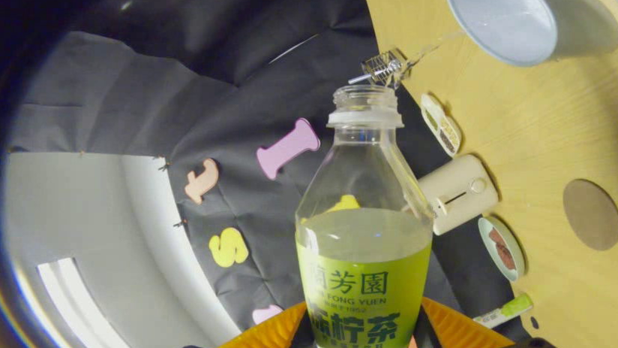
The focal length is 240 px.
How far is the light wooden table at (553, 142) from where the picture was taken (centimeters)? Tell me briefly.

18 cm.

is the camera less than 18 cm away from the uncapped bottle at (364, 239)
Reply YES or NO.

YES

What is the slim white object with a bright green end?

It is a marker with a green cap.

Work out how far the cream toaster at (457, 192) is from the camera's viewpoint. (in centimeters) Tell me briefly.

Looks like 38 cm.

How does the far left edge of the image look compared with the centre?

Curved and distorted, with a dark rim.

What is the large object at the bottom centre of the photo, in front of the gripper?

It is an open clear plastic drink bottle with a yellow-green label.

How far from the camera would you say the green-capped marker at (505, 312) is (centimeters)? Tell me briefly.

I'd say 34 cm.

